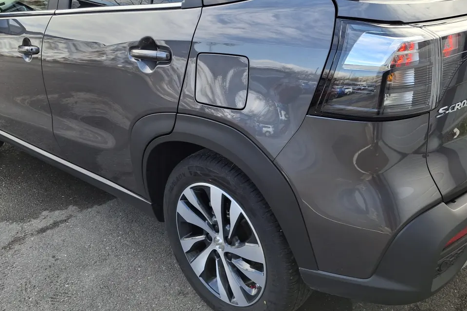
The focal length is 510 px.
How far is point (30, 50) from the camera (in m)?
2.429
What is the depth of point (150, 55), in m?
1.752
